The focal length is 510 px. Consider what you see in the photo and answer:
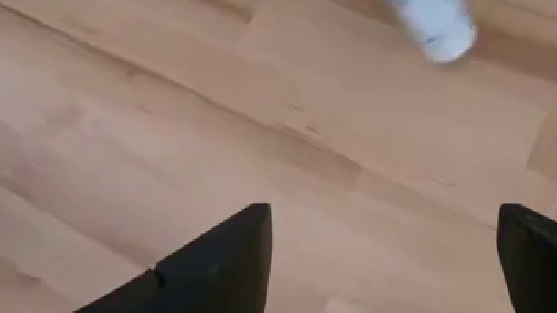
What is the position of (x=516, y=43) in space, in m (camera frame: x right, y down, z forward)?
(0.178, -0.085, 0.359)

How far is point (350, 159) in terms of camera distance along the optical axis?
14.81 inches

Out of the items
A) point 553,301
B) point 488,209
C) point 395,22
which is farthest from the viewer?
point 395,22

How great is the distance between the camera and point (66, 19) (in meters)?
0.48

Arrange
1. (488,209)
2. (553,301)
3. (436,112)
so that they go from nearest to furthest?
1. (553,301)
2. (488,209)
3. (436,112)

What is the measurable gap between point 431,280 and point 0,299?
0.33 m

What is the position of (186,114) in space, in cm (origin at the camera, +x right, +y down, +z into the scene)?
(-7.3, -3.5, 42.3)

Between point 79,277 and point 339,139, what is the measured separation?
22.6 centimetres

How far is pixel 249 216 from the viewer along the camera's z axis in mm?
99

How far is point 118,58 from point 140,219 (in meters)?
0.14

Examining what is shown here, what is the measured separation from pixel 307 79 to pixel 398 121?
0.08 metres

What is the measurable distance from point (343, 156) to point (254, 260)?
0.29 m

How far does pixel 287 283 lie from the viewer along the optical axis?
36.9 cm

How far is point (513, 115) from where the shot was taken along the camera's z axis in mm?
349

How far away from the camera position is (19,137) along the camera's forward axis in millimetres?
463

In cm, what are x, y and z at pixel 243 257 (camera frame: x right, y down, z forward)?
(-0.5, 1.6, 8.5)

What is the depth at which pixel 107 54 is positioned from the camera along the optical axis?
1.501 feet

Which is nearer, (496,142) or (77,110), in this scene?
(496,142)

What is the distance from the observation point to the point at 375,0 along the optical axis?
0.40m

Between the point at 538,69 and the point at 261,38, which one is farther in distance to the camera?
the point at 261,38

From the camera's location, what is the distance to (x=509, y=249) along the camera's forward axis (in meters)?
0.10

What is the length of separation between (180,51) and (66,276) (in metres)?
0.20

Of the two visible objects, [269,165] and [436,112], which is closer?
[436,112]
